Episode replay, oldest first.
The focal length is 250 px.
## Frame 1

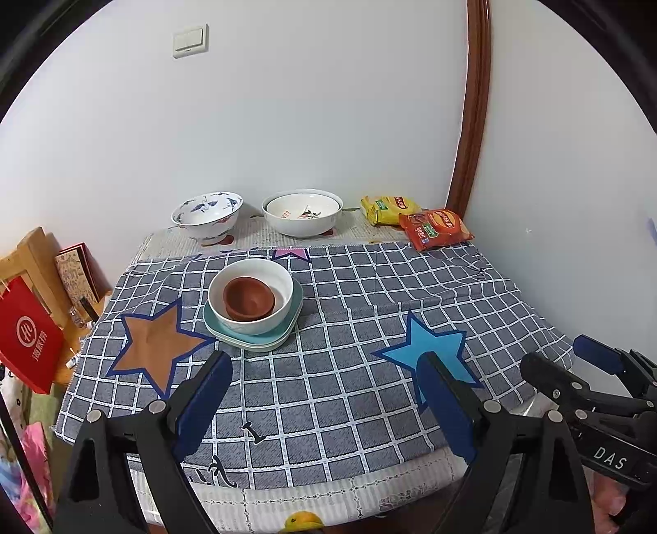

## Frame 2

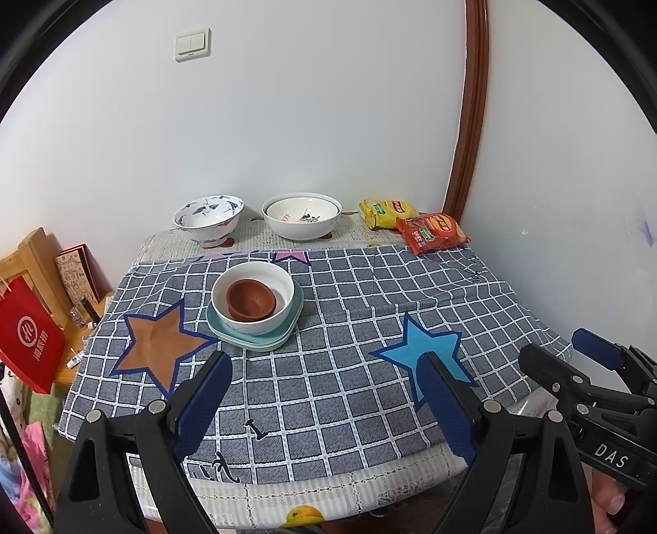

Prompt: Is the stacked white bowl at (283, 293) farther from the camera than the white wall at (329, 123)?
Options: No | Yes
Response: No

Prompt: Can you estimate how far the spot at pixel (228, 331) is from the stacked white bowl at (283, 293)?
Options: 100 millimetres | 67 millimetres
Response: 100 millimetres

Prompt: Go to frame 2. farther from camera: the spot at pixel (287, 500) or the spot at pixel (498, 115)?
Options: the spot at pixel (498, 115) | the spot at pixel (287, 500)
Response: the spot at pixel (498, 115)

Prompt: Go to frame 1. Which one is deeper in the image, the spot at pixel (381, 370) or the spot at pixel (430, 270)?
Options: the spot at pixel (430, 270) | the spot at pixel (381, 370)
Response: the spot at pixel (430, 270)

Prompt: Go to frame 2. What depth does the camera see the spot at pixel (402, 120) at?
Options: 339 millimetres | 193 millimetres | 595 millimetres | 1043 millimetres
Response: 595 millimetres

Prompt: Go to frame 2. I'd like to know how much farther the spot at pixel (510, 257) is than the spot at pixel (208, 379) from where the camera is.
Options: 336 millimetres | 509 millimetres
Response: 509 millimetres

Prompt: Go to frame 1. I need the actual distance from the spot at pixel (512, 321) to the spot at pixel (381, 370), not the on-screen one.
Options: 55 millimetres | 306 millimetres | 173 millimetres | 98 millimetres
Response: 306 millimetres

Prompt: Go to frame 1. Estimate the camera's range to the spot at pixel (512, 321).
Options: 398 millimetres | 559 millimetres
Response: 398 millimetres

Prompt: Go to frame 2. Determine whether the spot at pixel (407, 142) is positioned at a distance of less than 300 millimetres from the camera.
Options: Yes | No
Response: No

